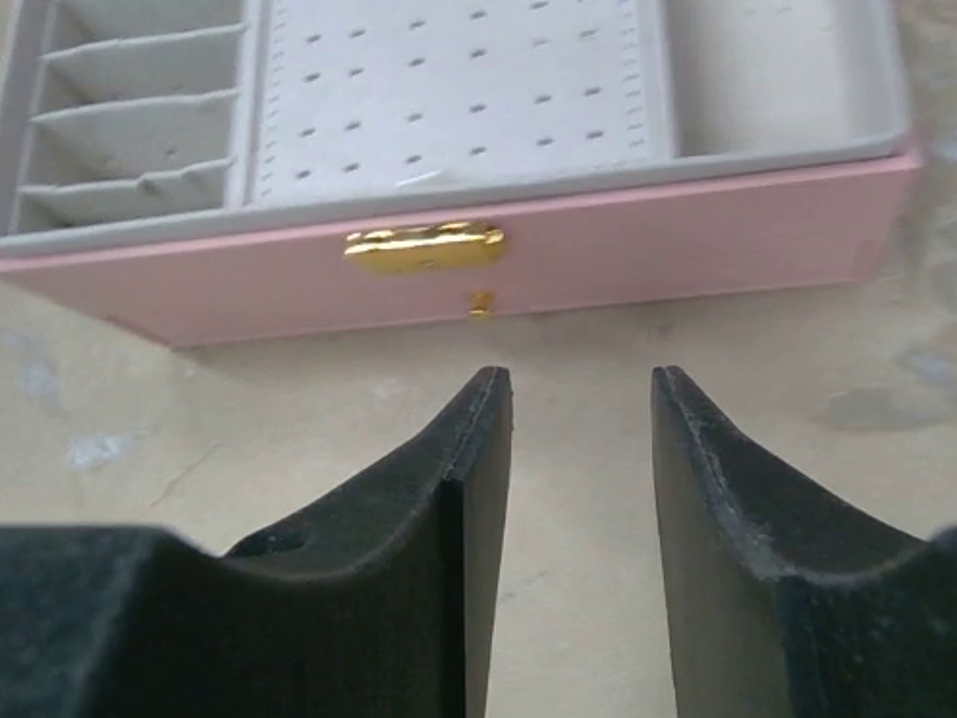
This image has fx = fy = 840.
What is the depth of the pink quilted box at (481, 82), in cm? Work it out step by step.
Physical size ≈ 22.7 cm
Edges: (0, 82), (902, 82)
Size in the image = 902 - 0 = 902 px
Distance from the camera = focal length · physical size / size in the image = 840 · 22.7 / 902 = 21.1 cm
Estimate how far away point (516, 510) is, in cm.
24.7
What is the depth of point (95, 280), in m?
0.217
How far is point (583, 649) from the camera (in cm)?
23.0
